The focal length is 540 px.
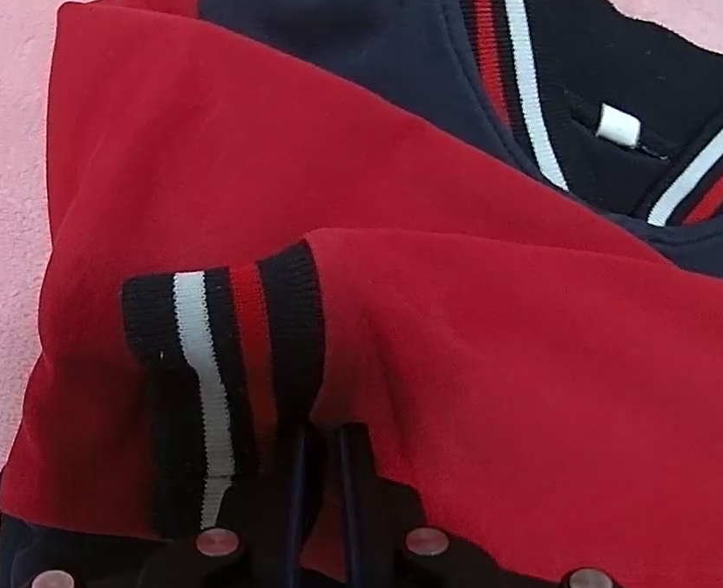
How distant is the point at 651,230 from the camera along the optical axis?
0.578 feet

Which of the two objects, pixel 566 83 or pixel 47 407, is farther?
pixel 566 83

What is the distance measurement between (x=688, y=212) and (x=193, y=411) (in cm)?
19.7

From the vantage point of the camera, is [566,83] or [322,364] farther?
[566,83]

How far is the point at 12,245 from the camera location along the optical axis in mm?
147

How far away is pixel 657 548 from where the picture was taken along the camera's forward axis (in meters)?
0.139

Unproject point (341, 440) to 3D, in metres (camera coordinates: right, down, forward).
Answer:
(-0.005, 0.034, 0.121)

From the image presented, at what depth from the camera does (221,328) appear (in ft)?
0.392

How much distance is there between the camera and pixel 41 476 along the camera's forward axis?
12.2 cm

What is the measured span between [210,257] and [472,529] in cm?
10.1

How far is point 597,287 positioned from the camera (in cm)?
15.2

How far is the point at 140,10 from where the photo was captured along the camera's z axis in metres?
0.154

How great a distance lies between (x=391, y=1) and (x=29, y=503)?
0.201 m

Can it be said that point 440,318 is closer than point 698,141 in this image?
Yes

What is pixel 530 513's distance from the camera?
13.6cm

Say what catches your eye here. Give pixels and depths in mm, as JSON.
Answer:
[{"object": "folded sleeves", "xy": [227, 334], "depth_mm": 120}, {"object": "jacket", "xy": [421, 308], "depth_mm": 137}]

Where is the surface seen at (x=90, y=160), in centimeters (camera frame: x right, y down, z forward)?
(-8.0, -4.0, 14.1)

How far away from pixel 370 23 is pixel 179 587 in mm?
177
